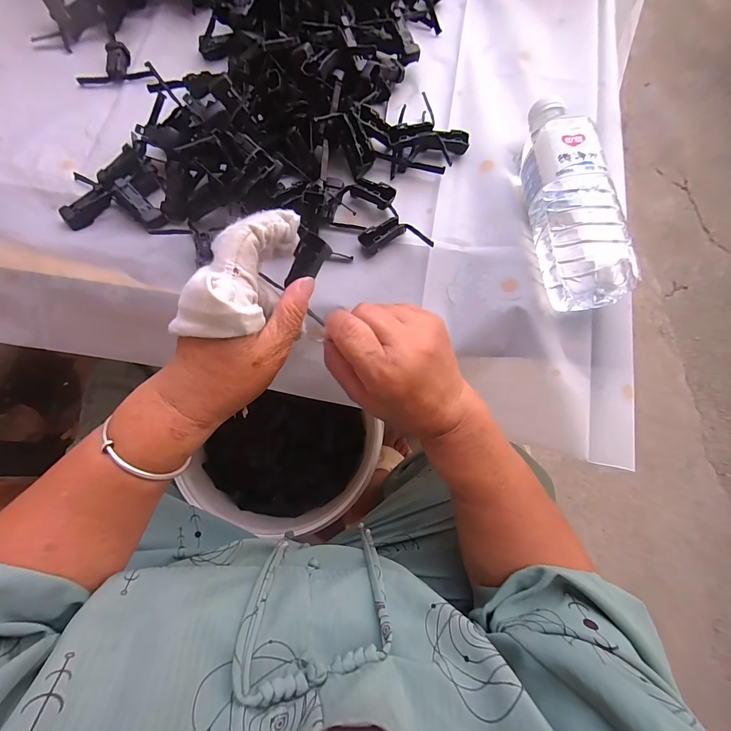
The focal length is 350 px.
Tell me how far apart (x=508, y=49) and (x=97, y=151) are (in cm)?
46.9

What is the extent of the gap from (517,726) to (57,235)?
1.614 feet

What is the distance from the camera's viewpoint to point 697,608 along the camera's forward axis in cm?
74.1

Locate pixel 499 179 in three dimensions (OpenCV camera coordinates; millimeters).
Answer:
(137, -190, 358)

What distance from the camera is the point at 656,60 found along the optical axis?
45.09 inches

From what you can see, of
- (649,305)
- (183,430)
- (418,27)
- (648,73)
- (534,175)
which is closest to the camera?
(183,430)

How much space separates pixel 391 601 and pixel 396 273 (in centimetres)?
26.3

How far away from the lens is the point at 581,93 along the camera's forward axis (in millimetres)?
386

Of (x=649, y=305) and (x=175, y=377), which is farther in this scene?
(x=649, y=305)

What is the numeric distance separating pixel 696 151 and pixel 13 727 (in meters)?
1.684

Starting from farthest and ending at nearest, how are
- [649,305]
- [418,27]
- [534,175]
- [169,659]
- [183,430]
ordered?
[649,305]
[418,27]
[534,175]
[183,430]
[169,659]

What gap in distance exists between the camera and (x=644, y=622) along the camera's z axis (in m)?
0.241

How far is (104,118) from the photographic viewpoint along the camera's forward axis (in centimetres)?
37.5

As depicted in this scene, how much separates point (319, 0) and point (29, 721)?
0.549 metres

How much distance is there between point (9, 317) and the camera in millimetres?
338

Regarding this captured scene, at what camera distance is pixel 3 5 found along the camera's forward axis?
1.337ft

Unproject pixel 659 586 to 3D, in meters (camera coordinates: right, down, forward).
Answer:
(0.627, 0.473, 0.749)

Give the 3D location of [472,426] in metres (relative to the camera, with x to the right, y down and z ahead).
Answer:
(0.078, 0.044, 0.255)

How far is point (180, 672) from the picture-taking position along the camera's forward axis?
0.165 metres

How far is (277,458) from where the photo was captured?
0.553 metres

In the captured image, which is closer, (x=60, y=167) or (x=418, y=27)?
(x=60, y=167)

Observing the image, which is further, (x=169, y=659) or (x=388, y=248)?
(x=388, y=248)

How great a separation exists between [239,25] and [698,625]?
4.190ft
